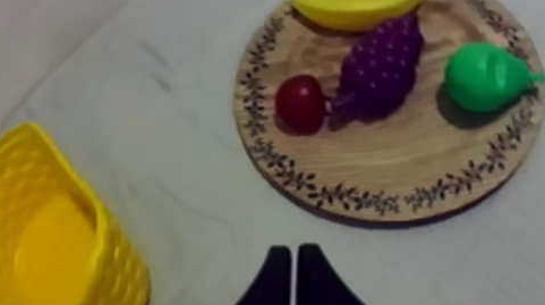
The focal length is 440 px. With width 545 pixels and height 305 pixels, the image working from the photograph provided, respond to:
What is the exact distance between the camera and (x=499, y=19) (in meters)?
0.43

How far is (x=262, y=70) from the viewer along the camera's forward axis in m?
0.48

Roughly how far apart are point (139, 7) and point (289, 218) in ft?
1.34

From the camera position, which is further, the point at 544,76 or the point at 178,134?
the point at 178,134

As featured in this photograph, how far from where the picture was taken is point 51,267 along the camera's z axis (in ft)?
1.44

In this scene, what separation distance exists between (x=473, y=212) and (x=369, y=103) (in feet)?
0.45

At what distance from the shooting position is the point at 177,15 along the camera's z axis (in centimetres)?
57.6

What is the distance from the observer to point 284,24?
19.75 inches

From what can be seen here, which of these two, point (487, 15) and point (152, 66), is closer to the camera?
point (487, 15)

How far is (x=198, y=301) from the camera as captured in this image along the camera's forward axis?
0.39 meters

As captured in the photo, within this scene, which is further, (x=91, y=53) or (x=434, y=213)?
(x=91, y=53)

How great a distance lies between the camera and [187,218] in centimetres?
42.8

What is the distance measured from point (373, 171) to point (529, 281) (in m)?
0.17

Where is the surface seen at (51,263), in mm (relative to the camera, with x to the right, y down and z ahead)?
(-252, 124, 442)

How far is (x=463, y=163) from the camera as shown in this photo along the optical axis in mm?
368

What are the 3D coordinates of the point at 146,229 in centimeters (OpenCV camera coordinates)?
(-13.0, 7.9, 43.4)

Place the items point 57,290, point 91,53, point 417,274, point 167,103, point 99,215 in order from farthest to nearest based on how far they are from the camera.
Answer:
1. point 91,53
2. point 167,103
3. point 57,290
4. point 417,274
5. point 99,215

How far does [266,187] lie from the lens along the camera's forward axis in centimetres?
42.1

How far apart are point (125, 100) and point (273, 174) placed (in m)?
0.23

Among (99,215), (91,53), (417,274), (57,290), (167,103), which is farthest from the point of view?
(91,53)

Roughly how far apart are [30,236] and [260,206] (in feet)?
0.95

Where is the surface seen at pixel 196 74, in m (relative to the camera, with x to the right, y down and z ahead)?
(-0.090, -0.093, 0.513)

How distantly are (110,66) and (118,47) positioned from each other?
0.03m
